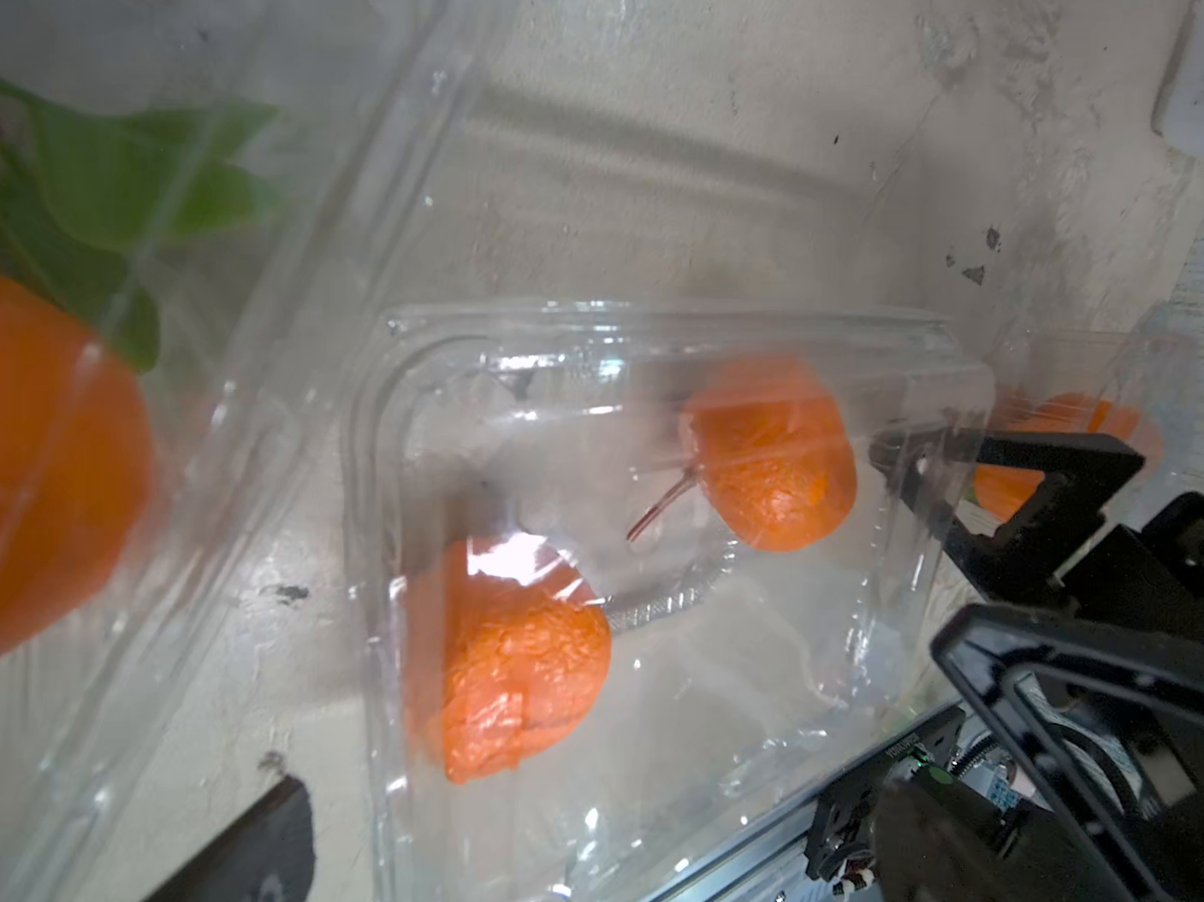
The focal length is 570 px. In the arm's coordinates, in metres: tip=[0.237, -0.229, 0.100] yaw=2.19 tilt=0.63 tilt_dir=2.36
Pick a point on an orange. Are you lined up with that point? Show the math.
Orange: at (518, 630)
Spot straight below the gripper: (478, 650)
Offset right in the picture ≈ 0.010 m
Offset up in the picture ≈ 0.000 m
Picture right, in the arm's axes = (cos(yaw), sin(yaw)) = (cos(2.19), sin(2.19)) = (-0.580, 0.814)
Picture up, in the arm's axes = (-sin(yaw), cos(yaw)) = (-0.814, -0.580)
Move = offset right × picture right + offset up × picture up = 0.010 × (-0.580, 0.814) + 0.000 × (-0.814, -0.580) = (-0.006, 0.008) m
Goal = tip + move = (0.237, -0.229) + (-0.006, 0.008) = (0.231, -0.221) m
Length of the move = √((-0.006)² + 0.008²) = 0.010 m
Lined up (within 0.02 m)? 0.010 < 0.02, so yes
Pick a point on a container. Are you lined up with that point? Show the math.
Container: at (530, 423)
Spot straight below the gripper: (478, 650)
Offset right in the picture ≈ 0.030 m
Offset up in the picture ≈ 0.039 m
Picture right, in the arm's axes = (cos(yaw), sin(yaw)) = (cos(2.19), sin(2.19)) = (-0.580, 0.814)
Picture up, in the arm's axes = (-sin(yaw), cos(yaw)) = (-0.814, -0.580)
Move = offset right × picture right + offset up × picture up = 0.030 × (-0.580, 0.814) + 0.039 × (-0.814, -0.580) = (-0.049, 0.002) m
Goal = tip + move = (0.237, -0.229) + (-0.049, 0.002) = (0.188, -0.227) m
Length of the move = √((-0.049)² + 0.002²) = 0.049 m
Lined up (within 0.02 m)? 0.049 ≥ 0.02, so no
